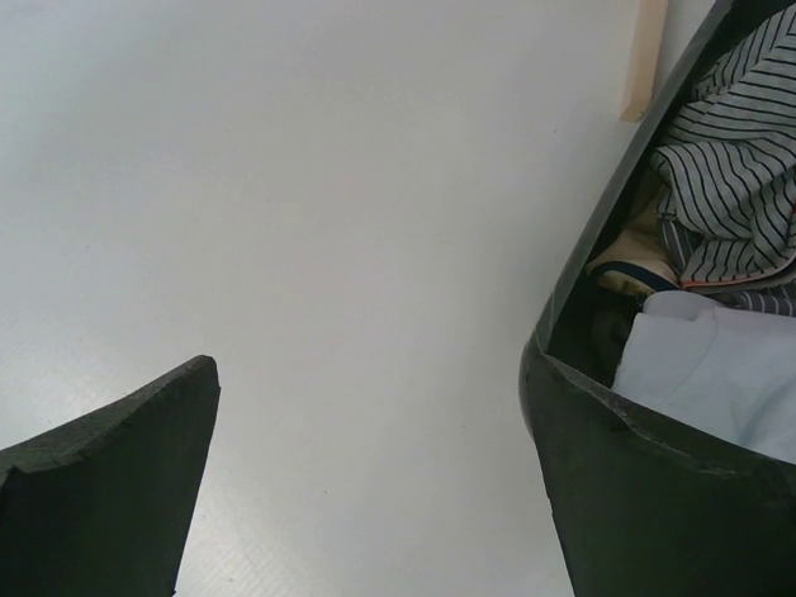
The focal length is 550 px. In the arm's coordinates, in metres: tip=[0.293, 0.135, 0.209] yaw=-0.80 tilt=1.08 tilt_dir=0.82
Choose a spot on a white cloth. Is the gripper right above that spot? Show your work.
White cloth: pixel (790, 385)
Spot straight below the gripper: (408, 390)
Error right in the image ≈ 0.170 m
Error up in the image ≈ -0.002 m
Image right, in the arm's axes = (cos(yaw), sin(yaw)) = (cos(-0.80), sin(-0.80)) = (0.697, -0.717)
Image up, in the arm's axes = (-sin(yaw), cos(yaw)) = (0.717, 0.697)
Move = error right × image right + error up × image up = 0.170 × (0.697, -0.717) + (-0.002) × (0.717, 0.697) = (0.117, -0.123) m
Target = tip + move = (0.293, 0.135) + (0.117, -0.123) = (0.410, 0.012) m
Distance to move = √(0.117² + (-0.123)²) = 0.170 m
Lined up (within 0.02 m)? 0.170 ≥ 0.02, so no
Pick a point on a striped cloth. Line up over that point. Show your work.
Striped cloth: pixel (790, 126)
Spot straight below the gripper: (408, 390)
Error right in the image ≈ 0.200 m
Error up in the image ≈ 0.129 m
Image right, in the arm's axes = (cos(yaw), sin(yaw)) = (cos(-0.80), sin(-0.80)) = (0.697, -0.717)
Image up, in the arm's axes = (-sin(yaw), cos(yaw)) = (0.717, 0.697)
Move = error right × image right + error up × image up = 0.200 × (0.697, -0.717) + 0.129 × (0.717, 0.697) = (0.232, -0.053) m
Target = tip + move = (0.293, 0.135) + (0.232, -0.053) = (0.525, 0.082) m
Distance to move = √(0.232² + (-0.053)²) = 0.238 m
Lined up already (within 0.02 m)? 0.238 ≥ 0.02, so no
